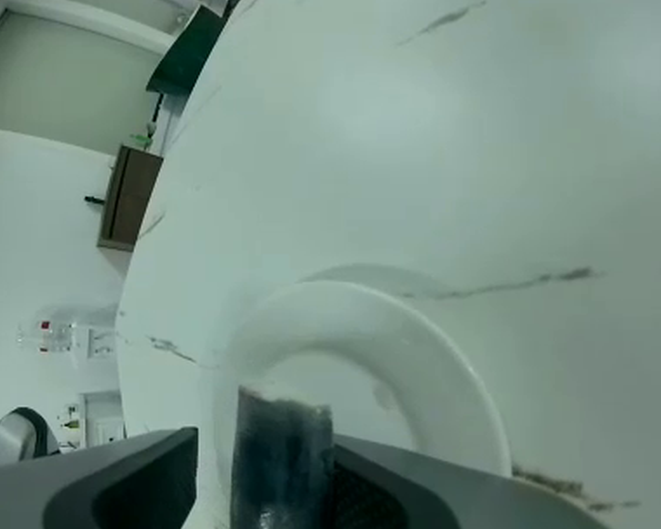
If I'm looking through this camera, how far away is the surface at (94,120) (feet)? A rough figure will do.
Somewhere near 6 feet.
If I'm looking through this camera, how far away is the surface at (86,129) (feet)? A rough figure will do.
Somewhere near 6 feet.
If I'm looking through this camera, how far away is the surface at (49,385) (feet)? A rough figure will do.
Somewhere near 4 feet.
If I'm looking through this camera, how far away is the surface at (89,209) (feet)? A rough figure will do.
Somewhere near 6 feet.
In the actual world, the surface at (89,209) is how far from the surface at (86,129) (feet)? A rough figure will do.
They're about 3 feet apart.
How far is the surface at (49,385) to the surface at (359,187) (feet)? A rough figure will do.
That's roughly 10 feet.
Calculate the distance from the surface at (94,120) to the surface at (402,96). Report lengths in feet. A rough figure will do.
The distance is about 11 feet.
